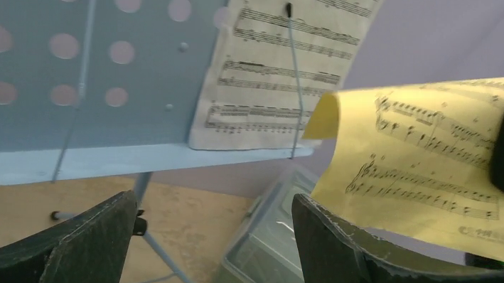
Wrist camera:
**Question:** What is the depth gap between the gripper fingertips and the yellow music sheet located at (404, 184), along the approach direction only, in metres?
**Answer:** That'd be 0.034 metres.

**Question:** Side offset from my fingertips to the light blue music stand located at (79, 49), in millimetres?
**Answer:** It comes to 107 millimetres left.

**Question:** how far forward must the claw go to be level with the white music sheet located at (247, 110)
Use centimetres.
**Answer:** Roughly 18.7 centimetres ahead of the tips.

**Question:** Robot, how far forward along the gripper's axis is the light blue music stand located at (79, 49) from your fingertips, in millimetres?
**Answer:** Roughly 132 millimetres ahead of the tips.

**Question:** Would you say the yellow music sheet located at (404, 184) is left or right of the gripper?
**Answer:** Looks like right.

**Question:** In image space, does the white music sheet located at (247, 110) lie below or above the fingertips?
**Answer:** In the camera image, the white music sheet located at (247, 110) is above the fingertips.

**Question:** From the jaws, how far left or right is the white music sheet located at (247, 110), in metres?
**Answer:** It comes to 0.028 metres right.

